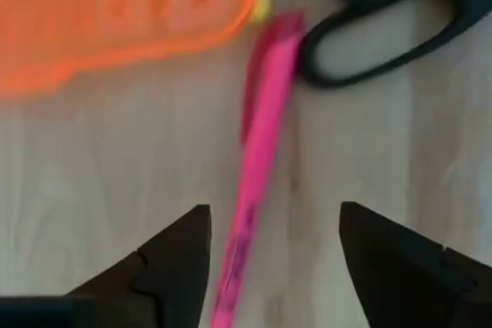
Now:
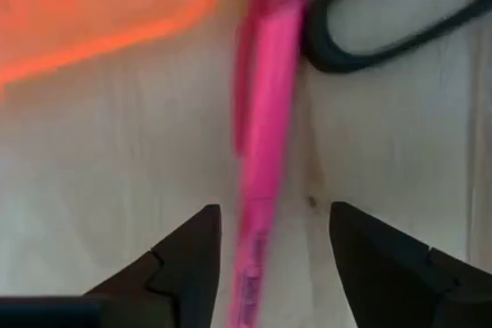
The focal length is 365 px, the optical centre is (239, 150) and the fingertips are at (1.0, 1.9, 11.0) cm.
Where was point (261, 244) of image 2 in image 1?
[252, 216]
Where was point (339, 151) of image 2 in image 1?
[318, 149]
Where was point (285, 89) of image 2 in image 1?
[281, 102]
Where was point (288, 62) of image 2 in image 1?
[284, 82]
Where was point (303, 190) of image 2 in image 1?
[289, 175]
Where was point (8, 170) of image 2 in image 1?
[51, 148]
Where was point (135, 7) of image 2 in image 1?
[180, 27]
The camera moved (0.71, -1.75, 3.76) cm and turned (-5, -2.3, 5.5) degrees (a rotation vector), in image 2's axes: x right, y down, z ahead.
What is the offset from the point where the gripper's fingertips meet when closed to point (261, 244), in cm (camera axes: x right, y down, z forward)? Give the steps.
In image 1: (252, 216)
Lens distortion: small
With the camera's turn undone = (252, 216) rotated by (5, 2.3, -5.5) degrees = (271, 181)
Shift in y = 181 − 244 = -63 px
Pixels from centre = 181 − 150 = 31 px
Depth = (focal length × move down − pixels from centre × move ahead) ÷ shift = (365 × (-1.75) − 31 × 3.76) ÷ (-63) = (-638.75 − 116.56) ÷ (-63) = -755.31 ÷ (-63) = 12.0 cm
Right of the camera = (x − centre x) × depth ÷ focal length = (261 − 239) × 12.0 ÷ 365 = 0.7 cm
Down from the camera = (y − centre y) × depth ÷ focal length = (244 − 150) × 12.0 ÷ 365 = 3.1 cm
Offset = (right, down, depth) − fingertips = (0.7, 3.1, 12.0) − (1.0, 1.9, 11.0) = (-0.3, 1.2, 1.0) cm
Is that point where the fingertips would close? maybe
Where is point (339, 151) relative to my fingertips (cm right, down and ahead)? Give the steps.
In image 1: (318, 149)
Lens distortion: small
With the camera's turn undone = (318, 149) rotated by (5, 2.3, -5.5) degrees = (332, 109)
Shift in y = 109 − 151 = -42 px
Pixels from centre = 109 − 150 = -41 px
Depth = (focal length × move down − pixels from centre × move ahead) ÷ shift = (365 × (-1.75) − (-41) × 3.76) ÷ (-42) = (-638.75 − (-154.16)) ÷ (-42) = -484.59 ÷ (-42) = 11.5 cm
Right of the camera = (x − centre x) × depth ÷ focal length = (339 − 239) × 11.5 ÷ 365 = 3.2 cm
Down from the camera = (y − centre y) × depth ÷ focal length = (151 − 150) × 11.5 ÷ 365 = 0.0 cm
Offset = (right, down, depth) − fingertips = (3.2, 0.0, 11.5) − (1.0, 1.9, 11.0) = (2.2, -1.9, 0.5) cm
Is that point where the fingertips would close? maybe
